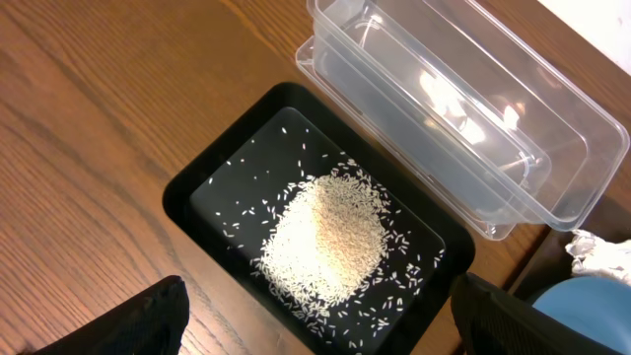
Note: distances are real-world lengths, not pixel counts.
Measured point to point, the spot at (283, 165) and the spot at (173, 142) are five inches apart.
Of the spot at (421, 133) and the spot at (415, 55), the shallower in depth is the spot at (421, 133).
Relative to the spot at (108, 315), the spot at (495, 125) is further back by thirteen inches.
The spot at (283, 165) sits fourteen inches from the camera.
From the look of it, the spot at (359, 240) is fourteen inches from the camera.
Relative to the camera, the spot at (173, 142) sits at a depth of fourteen inches.
